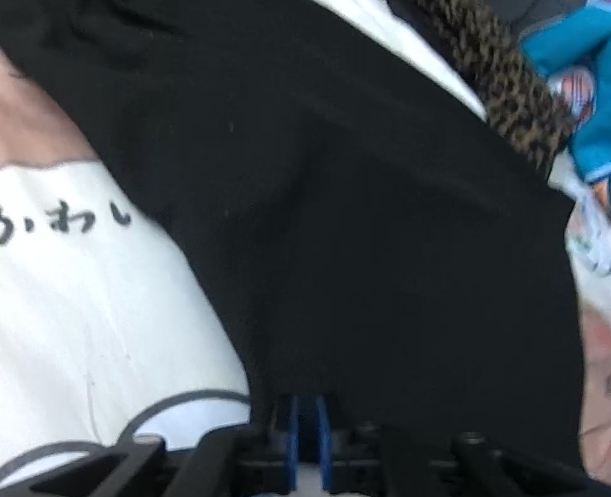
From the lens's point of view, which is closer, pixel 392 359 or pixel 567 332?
pixel 392 359

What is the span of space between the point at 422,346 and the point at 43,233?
0.575ft

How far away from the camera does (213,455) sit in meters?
0.084

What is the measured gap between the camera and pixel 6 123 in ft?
0.598

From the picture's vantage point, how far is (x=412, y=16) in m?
0.525

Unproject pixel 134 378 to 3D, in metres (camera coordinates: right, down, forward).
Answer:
(-0.061, 0.045, 0.155)

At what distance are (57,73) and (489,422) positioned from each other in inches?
10.76

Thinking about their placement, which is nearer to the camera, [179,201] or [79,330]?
[79,330]

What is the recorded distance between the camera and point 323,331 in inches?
7.52

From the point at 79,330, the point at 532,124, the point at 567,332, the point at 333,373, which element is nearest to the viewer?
the point at 79,330

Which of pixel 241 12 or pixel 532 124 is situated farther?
pixel 532 124

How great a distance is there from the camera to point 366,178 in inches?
9.99

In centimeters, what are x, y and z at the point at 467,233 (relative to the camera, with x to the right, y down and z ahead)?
(10.8, -1.1, 30.3)

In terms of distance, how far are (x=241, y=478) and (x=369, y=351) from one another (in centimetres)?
11.6

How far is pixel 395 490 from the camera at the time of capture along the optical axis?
7.0 centimetres

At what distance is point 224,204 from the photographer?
195mm

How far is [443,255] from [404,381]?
96mm

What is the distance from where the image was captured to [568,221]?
1.526 ft

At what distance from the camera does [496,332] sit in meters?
0.258

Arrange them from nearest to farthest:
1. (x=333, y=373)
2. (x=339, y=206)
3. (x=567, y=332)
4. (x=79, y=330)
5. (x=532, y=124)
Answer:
(x=79, y=330) < (x=333, y=373) < (x=339, y=206) < (x=567, y=332) < (x=532, y=124)

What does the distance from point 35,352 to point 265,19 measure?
28.6 centimetres

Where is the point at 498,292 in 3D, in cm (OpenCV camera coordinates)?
(12.4, 2.6, 28.5)

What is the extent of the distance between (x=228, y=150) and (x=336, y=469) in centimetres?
15.5
